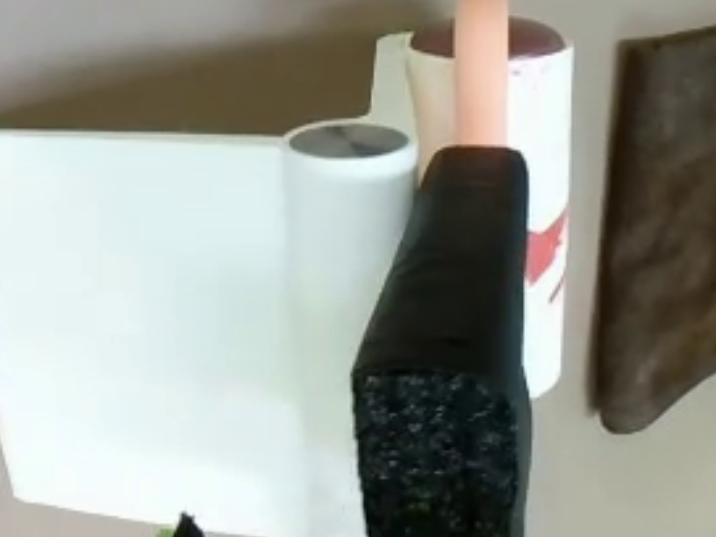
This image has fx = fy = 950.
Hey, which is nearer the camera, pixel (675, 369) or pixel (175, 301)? Pixel (175, 301).
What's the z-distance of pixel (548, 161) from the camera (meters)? About 0.238 metres.
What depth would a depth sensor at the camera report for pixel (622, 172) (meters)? About 0.343 metres.
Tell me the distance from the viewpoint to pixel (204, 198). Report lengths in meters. About 0.192 metres.
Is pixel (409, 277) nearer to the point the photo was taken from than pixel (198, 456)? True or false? True.
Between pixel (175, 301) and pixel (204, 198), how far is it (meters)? About 0.025 metres.
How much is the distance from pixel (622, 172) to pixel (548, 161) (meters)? About 0.117 metres.
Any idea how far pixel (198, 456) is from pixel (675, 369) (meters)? About 0.244 metres.
